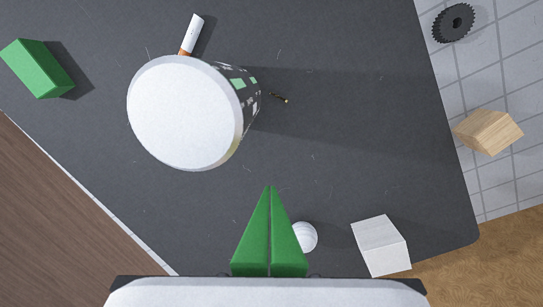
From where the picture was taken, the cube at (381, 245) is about 23 cm away.
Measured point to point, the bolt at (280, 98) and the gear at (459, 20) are 18 cm apart.
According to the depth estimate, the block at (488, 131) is 19 cm from the camera.
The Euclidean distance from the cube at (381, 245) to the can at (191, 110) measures 25 cm.
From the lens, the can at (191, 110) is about 10 cm away.
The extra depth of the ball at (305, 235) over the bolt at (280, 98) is 3 cm.
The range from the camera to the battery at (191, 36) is 19 cm.
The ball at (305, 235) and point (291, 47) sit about 22 cm from each other.
